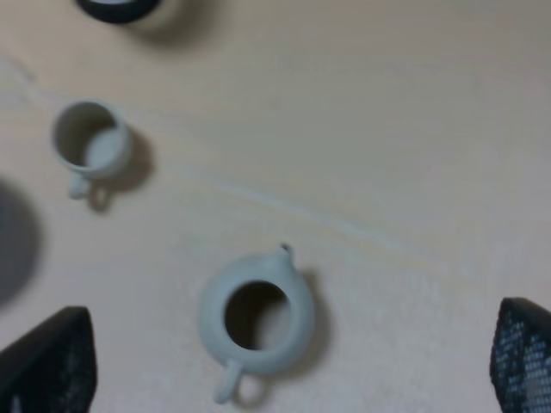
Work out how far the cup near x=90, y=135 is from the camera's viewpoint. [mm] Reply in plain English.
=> In this image, the depth of the cup near x=90, y=135 is roughly 430 mm.
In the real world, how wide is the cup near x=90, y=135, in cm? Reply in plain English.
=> The span of the cup near x=90, y=135 from edge to edge is 5.6 cm.
